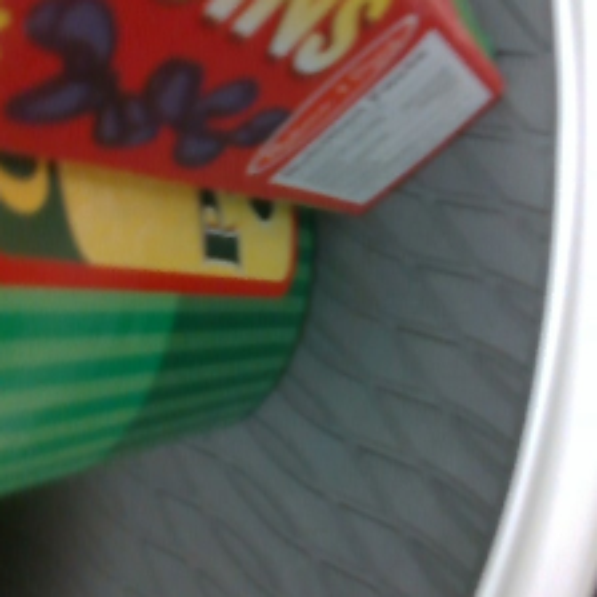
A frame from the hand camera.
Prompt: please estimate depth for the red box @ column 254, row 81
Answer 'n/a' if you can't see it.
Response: 7.8 centimetres, roughly.

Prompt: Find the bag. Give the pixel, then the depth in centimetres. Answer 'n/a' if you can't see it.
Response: n/a

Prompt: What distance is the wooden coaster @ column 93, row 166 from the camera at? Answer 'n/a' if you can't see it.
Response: n/a

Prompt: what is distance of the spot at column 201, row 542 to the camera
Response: It's roughly 16.4 centimetres from the lens.

